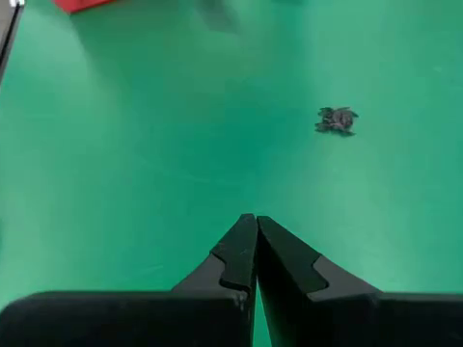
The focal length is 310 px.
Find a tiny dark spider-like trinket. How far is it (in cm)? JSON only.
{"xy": [337, 119], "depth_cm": 24.8}
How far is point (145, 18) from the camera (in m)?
0.34
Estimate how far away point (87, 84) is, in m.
0.32
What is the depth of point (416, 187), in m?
0.21
